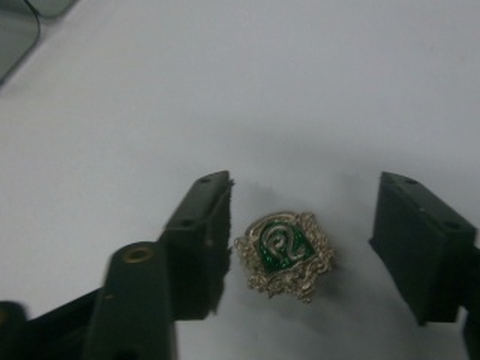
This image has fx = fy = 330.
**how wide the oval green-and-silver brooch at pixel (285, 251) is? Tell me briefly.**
36mm

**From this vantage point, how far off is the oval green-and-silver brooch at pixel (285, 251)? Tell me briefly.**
It's 123mm away.

